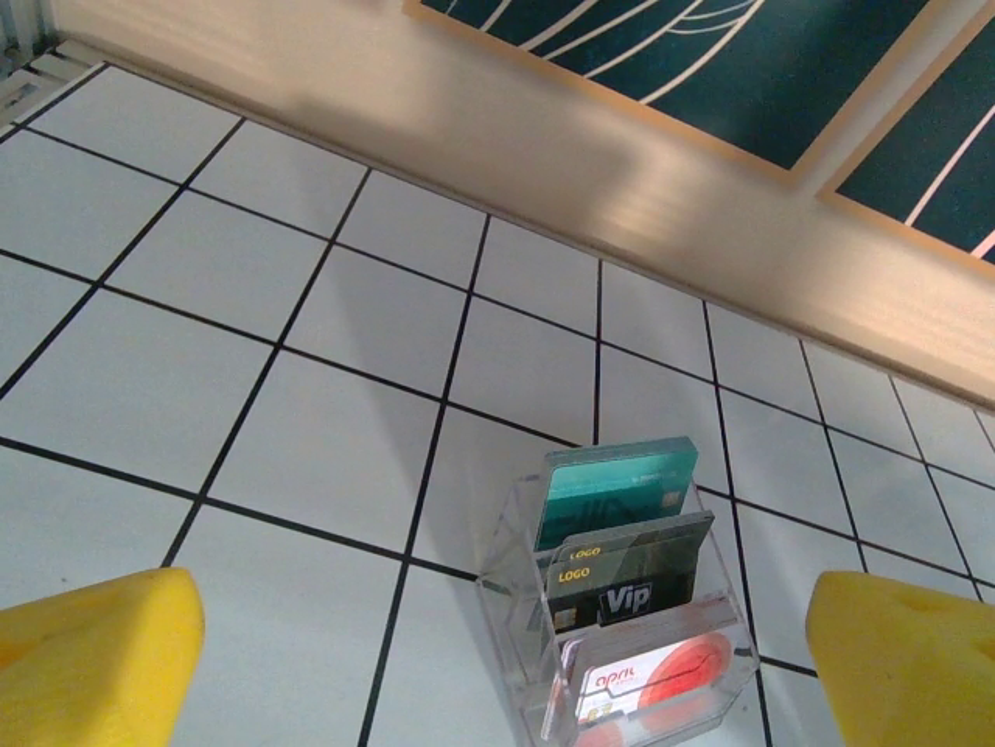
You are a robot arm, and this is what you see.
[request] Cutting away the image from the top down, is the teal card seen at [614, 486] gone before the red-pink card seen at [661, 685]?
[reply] Yes.
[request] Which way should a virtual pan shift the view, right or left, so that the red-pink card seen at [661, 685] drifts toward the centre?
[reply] Right.
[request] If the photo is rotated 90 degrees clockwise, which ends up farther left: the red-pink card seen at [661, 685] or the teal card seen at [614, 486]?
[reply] The red-pink card.
